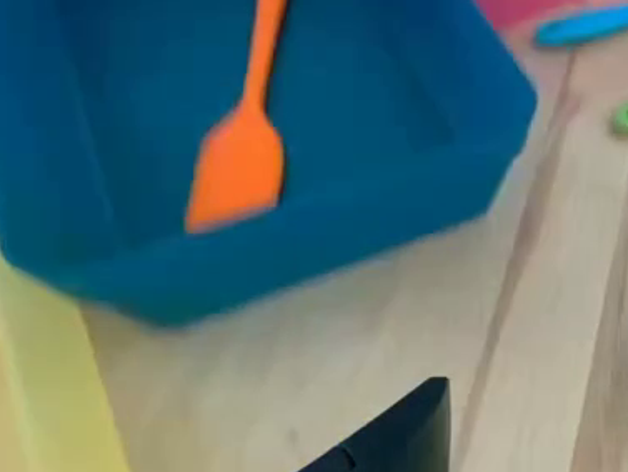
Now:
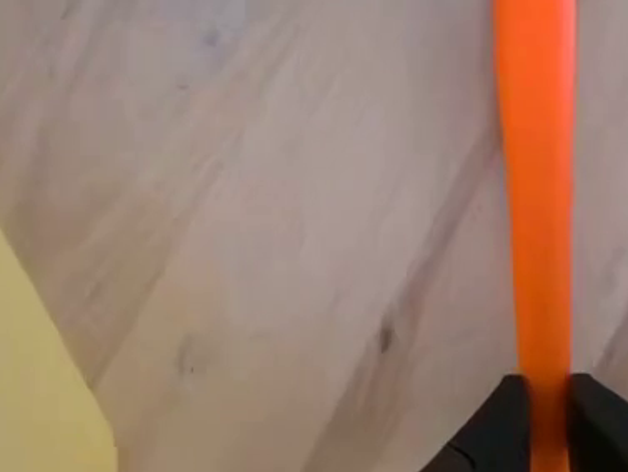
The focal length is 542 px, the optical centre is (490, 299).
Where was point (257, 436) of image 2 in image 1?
out of view
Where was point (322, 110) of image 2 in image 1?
hidden
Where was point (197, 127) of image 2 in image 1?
out of view
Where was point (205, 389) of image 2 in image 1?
out of view
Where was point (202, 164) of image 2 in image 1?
out of view
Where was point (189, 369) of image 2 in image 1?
out of view
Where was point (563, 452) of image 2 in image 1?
on the gripper
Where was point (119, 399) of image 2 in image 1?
out of view
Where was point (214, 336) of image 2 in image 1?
out of view
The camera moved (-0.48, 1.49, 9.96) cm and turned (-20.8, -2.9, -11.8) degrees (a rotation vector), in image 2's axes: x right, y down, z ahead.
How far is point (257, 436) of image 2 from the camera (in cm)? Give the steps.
In image 1: out of view, so can't triangulate
Depth ≈ 10.7 cm
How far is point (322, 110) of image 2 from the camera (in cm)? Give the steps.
In image 1: hidden, so can't triangulate
Depth ≈ 11.3 cm
